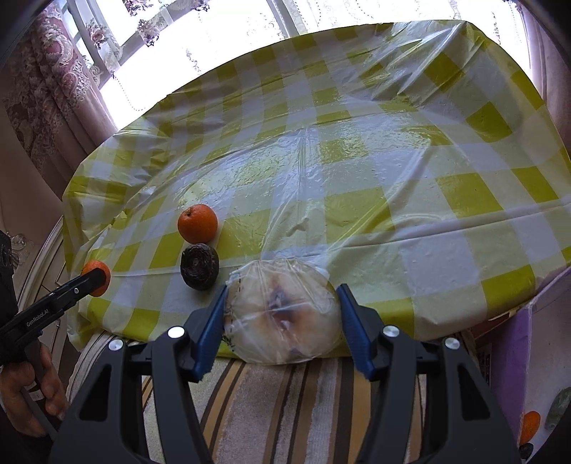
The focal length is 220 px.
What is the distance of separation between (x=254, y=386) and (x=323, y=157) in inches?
9.56

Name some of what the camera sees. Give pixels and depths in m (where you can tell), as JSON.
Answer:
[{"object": "clear plastic bag", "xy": [283, 313]}, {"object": "striped cushion", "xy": [278, 403], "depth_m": 0.104}, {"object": "purple box", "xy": [514, 361]}]

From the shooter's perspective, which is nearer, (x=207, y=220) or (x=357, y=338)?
(x=357, y=338)

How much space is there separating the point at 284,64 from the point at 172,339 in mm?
602

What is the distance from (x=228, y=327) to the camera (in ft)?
0.317

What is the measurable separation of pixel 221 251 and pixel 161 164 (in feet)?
1.480

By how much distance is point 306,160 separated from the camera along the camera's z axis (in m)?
0.259

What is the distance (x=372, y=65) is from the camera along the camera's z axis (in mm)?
330

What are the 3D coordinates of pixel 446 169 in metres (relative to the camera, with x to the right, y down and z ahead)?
(0.164, -0.067, 0.172)

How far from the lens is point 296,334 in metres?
0.095

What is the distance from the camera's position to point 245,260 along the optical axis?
194mm

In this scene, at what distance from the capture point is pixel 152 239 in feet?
0.943

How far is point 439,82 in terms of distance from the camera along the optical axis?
0.700 feet

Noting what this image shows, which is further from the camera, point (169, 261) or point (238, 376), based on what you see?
point (169, 261)

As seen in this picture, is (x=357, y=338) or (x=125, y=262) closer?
(x=357, y=338)

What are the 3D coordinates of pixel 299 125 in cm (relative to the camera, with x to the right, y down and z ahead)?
(2.6, -18.6, 34.0)

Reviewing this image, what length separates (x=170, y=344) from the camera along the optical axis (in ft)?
0.218

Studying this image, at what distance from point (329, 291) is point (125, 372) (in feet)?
0.335
